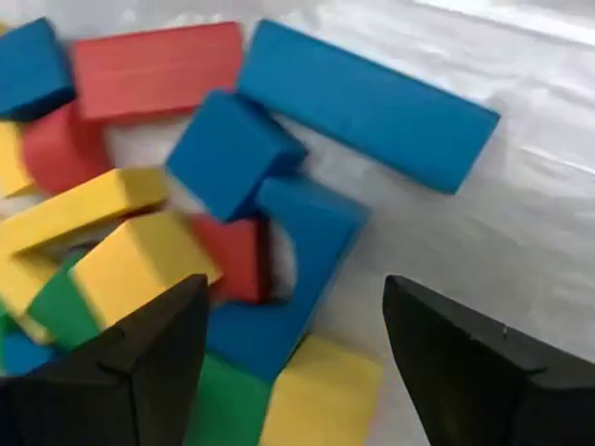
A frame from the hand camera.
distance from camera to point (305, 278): 5 inches
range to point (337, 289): 6 inches
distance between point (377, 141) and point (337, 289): 2 inches
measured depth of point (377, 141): 5 inches
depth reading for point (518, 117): 5 inches
